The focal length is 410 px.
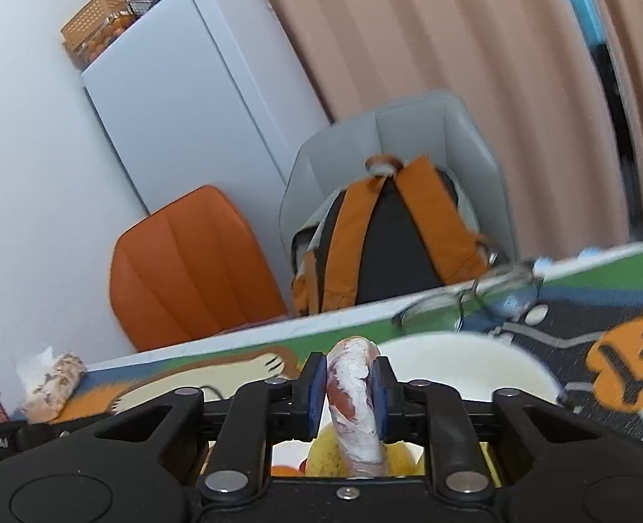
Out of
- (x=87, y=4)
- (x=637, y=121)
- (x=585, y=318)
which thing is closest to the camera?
(x=585, y=318)

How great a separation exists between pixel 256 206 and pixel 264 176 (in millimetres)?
91

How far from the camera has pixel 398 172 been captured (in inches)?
26.92

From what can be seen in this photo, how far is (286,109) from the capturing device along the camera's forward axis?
1.09 m

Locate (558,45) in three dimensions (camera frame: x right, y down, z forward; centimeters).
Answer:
(77.0, -72.1, 104.8)

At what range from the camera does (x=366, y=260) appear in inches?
25.90

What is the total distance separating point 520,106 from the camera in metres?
1.19

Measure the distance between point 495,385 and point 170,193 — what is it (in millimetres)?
1129

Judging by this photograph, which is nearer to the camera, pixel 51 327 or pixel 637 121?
pixel 51 327

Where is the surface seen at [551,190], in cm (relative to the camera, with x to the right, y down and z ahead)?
(80.5, -25.3, 126.7)

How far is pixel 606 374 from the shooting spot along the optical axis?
215 millimetres

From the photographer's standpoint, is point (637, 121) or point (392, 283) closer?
point (392, 283)

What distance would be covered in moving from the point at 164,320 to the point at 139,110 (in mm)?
617

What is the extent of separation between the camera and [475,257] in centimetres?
57.2

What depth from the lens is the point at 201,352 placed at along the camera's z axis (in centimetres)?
52.9

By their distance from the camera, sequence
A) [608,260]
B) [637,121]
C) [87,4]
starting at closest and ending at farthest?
[608,260], [87,4], [637,121]

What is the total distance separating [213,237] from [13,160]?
24.68 inches

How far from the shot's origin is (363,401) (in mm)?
118

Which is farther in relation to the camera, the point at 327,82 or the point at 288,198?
the point at 327,82

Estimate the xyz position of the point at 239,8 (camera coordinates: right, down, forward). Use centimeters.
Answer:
(-24.8, -72.9, 100.6)

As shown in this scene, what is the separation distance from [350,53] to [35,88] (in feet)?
3.42

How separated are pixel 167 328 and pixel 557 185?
135.0cm

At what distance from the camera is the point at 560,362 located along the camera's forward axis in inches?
9.70
